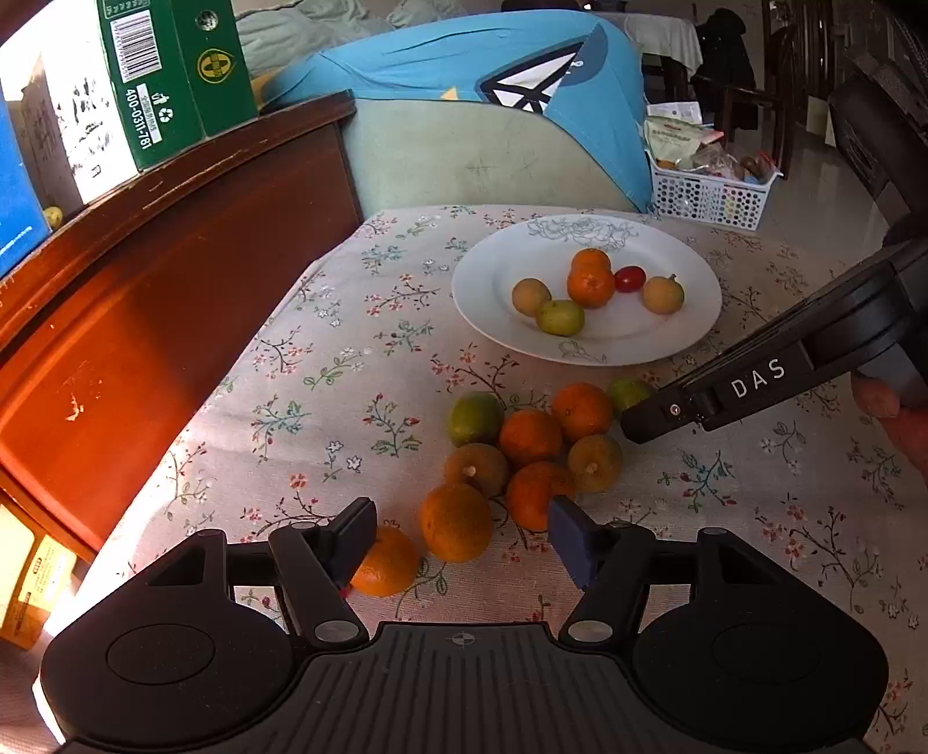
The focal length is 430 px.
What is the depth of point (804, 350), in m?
0.094
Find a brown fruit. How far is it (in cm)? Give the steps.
Pixel: (475, 464)
Endpoints: (448, 456), (508, 477)
Size in pixels = sqrt((508 - 448)^2 + (477 - 456)^2) = 64 px
Physical size ≈ 2.9 cm
Distance from the camera = focal length * physical size / size in pixels = 430 * 2.9 / 64 = 19.5 cm
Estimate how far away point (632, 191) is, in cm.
37.5
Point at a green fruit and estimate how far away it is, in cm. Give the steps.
Pixel: (475, 420)
Endpoints: (447, 420), (503, 417)
Size in pixels = sqrt((503 - 447)^2 + (420 - 417)^2) = 56 px
Physical size ≈ 2.9 cm
Distance from the camera = focal length * physical size / size in pixels = 430 * 2.9 / 56 = 22.3 cm
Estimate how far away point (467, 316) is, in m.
0.285
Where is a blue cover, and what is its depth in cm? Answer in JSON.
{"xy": [565, 66], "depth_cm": 30.0}
